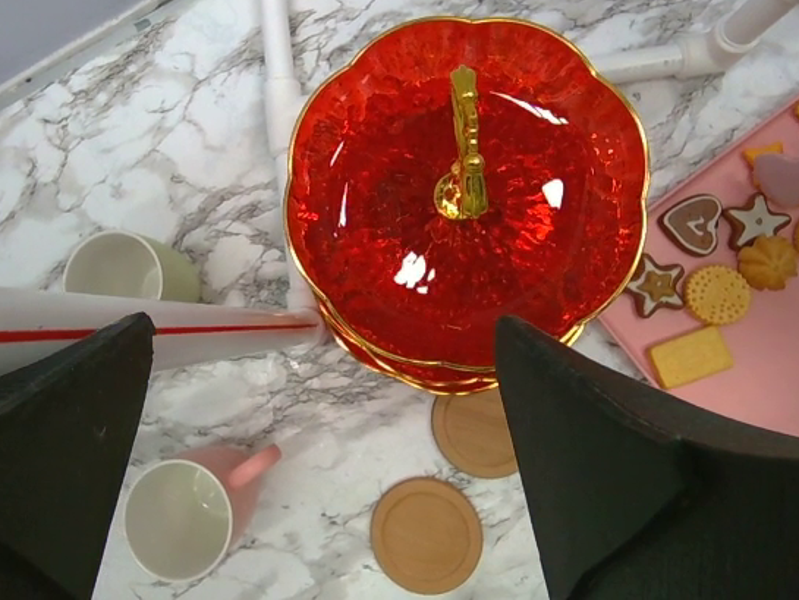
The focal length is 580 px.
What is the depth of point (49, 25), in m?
0.554
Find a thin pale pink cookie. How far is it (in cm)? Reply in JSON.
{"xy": [785, 178], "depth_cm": 45.3}
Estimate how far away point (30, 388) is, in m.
0.095
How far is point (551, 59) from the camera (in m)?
0.261
